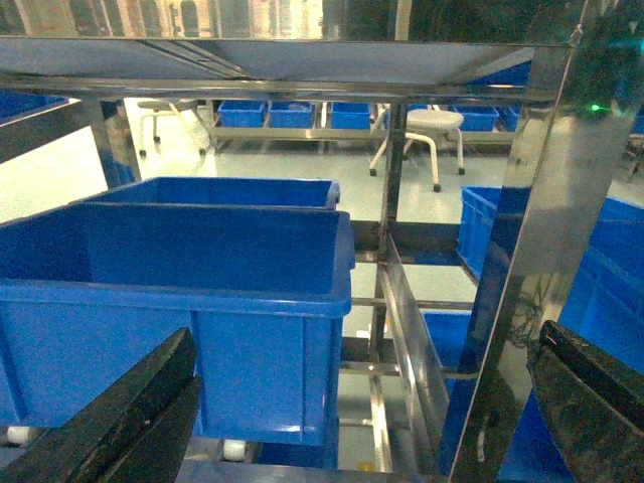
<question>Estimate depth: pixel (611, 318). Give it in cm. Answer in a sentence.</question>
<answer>It's 41.3cm away.</answer>
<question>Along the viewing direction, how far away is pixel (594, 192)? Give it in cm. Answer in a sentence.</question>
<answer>Its depth is about 20.1cm.</answer>
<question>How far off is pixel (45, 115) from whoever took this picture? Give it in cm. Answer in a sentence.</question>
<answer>It's about 82.9cm away.</answer>
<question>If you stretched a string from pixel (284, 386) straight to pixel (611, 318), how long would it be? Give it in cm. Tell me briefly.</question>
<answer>Straight line: 33.7cm.</answer>
